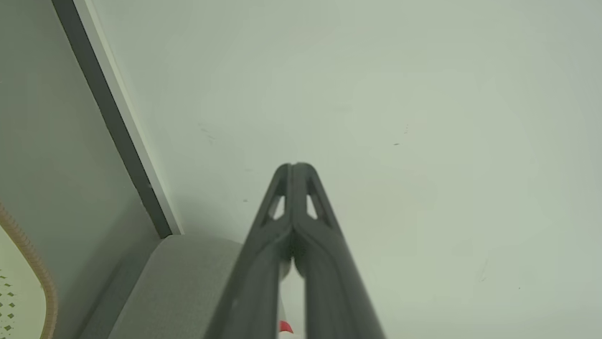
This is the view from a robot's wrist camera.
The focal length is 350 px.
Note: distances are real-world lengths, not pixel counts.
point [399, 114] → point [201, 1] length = 0.375 m
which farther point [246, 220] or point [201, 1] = Point [246, 220]
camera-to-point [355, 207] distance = 0.719 m
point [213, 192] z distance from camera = 0.749 m
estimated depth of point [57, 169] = 0.544 m
